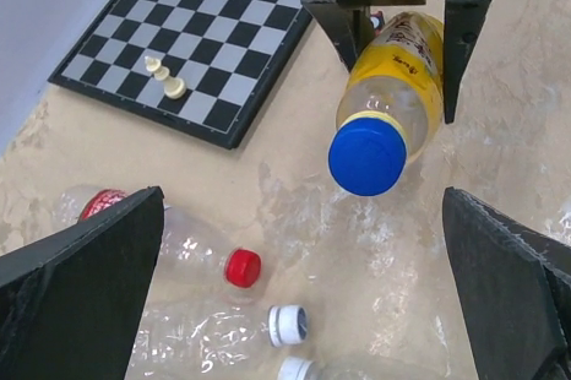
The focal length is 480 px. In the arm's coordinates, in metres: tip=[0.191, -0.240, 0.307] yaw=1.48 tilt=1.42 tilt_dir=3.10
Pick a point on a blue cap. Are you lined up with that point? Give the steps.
Blue cap: pixel (366, 155)
Spot straight below the gripper: (418, 338)
Gap right in the image ≈ 0.015 m (measured in the arm's xy plane; from this camera angle, the point appears left of the landing spot)
Gap up in the image ≈ 0.032 m
Image right, in the arm's axes = (cos(yaw), sin(yaw)) = (cos(1.48), sin(1.48)) = (0.091, 0.996)
Image up, in the arm's axes = (-sin(yaw), cos(yaw)) = (-0.996, 0.091)
Move = gap right × image right + gap up × image up = 0.015 × (0.091, 0.996) + 0.032 × (-0.996, 0.091) = (-0.031, 0.018) m
Goal = tip + move = (0.191, -0.240) + (-0.031, 0.018) = (0.160, -0.222) m
Distance to move = √((-0.031)² + 0.018²) = 0.036 m
Lined up (within 0.02 m)? 0.036 ≥ 0.02, so no
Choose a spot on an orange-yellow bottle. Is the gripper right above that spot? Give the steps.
Orange-yellow bottle: pixel (389, 117)
Spot straight below the gripper: (418, 338)
Gap right in the image ≈ 0.024 m (measured in the arm's xy plane; from this camera angle, the point appears left of the landing spot)
Gap up in the image ≈ 0.051 m
Image right, in the arm's axes = (cos(yaw), sin(yaw)) = (cos(1.48), sin(1.48)) = (0.091, 0.996)
Image up, in the arm's axes = (-sin(yaw), cos(yaw)) = (-0.996, 0.091)
Move = gap right × image right + gap up × image up = 0.024 × (0.091, 0.996) + 0.051 × (-0.996, 0.091) = (-0.049, 0.029) m
Goal = tip + move = (0.191, -0.240) + (-0.049, 0.029) = (0.142, -0.211) m
Distance to move = √((-0.049)² + 0.029²) = 0.057 m
Lined up (within 0.02 m)? 0.057 ≥ 0.02, so no
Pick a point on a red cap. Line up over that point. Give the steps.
Red cap: pixel (244, 264)
Spot straight below the gripper: (418, 338)
Gap right in the image ≈ -0.137 m
Gap up in the image ≈ 0.059 m
Image right, in the arm's axes = (cos(yaw), sin(yaw)) = (cos(1.48), sin(1.48)) = (0.091, 0.996)
Image up, in the arm's axes = (-sin(yaw), cos(yaw)) = (-0.996, 0.091)
Move = gap right × image right + gap up × image up = -0.137 × (0.091, 0.996) + 0.059 × (-0.996, 0.091) = (-0.071, -0.131) m
Goal = tip + move = (0.191, -0.240) + (-0.071, -0.131) = (0.120, -0.371) m
Distance to move = √((-0.071)² + (-0.131)²) = 0.149 m
Lined up before moving (within 0.02 m)? 0.149 ≥ 0.02, so no
